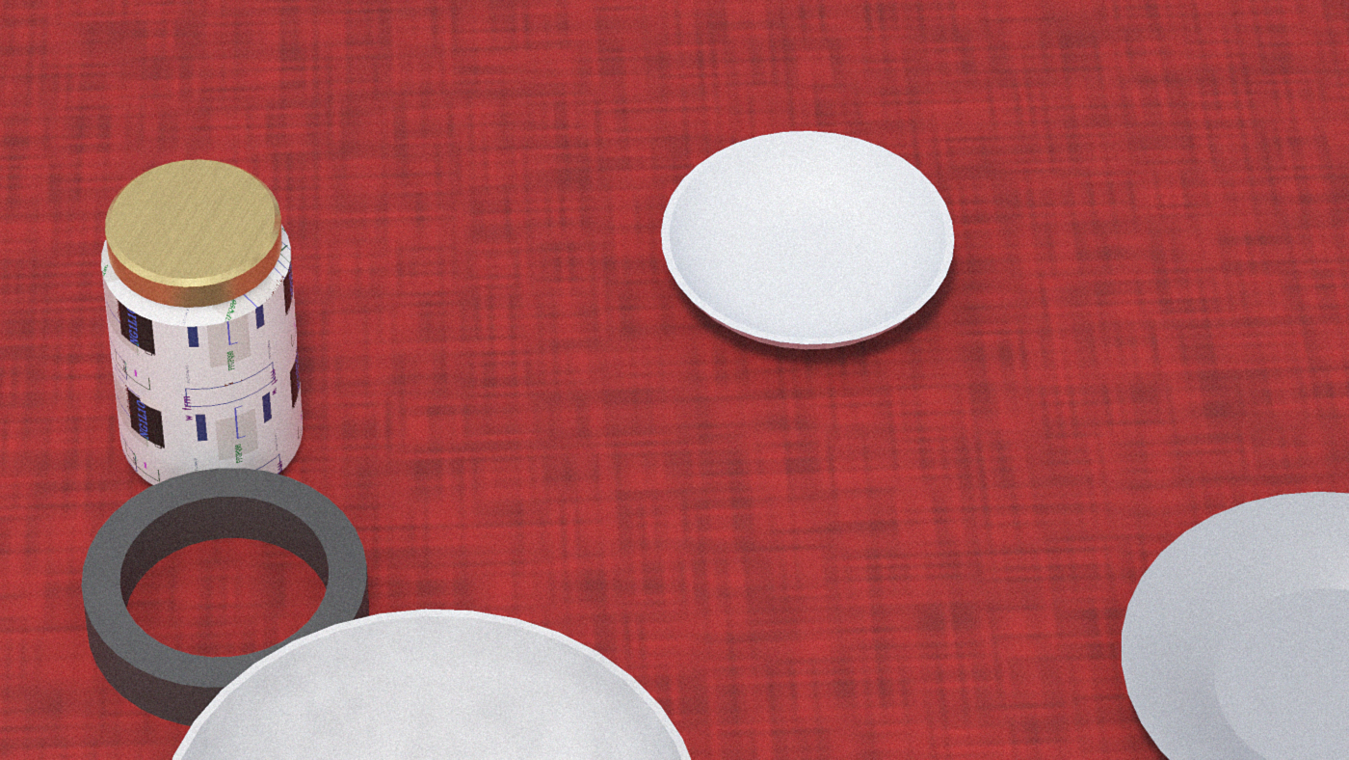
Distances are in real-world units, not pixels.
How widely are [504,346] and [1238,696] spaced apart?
321 mm

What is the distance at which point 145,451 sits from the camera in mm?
1882

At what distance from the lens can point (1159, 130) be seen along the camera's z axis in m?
2.031

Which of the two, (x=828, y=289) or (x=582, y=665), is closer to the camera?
(x=582, y=665)

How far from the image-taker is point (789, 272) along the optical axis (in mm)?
1972

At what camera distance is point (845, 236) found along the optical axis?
1985 millimetres

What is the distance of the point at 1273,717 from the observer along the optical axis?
1828 millimetres

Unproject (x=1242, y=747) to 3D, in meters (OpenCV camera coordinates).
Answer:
(0.204, 0.132, 1.816)

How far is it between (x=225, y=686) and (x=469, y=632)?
0.323ft

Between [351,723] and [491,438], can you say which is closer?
[351,723]

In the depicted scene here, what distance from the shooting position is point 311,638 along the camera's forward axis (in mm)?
1759

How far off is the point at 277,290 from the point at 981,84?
356 mm

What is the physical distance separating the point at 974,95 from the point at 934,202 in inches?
3.53

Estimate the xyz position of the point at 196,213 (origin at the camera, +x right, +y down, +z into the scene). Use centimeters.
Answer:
(-17.3, -6.0, 182.8)

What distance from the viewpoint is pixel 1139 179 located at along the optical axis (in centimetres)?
201.3

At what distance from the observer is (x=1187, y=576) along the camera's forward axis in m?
1.858
